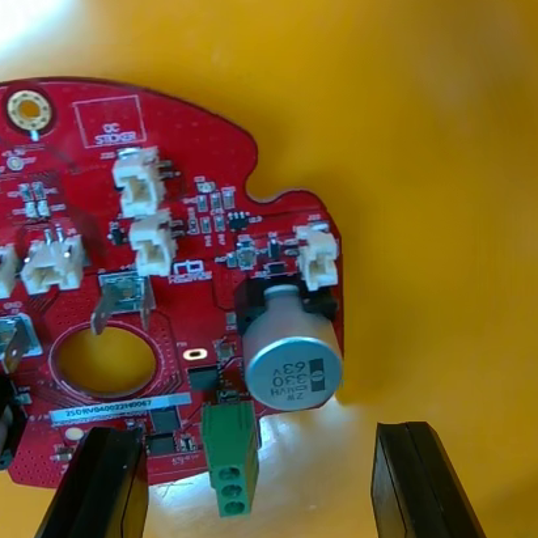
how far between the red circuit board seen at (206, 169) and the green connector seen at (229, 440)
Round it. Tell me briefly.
About 5 centimetres, straight-line.
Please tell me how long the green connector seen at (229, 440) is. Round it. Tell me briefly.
Best guess, 2 centimetres.
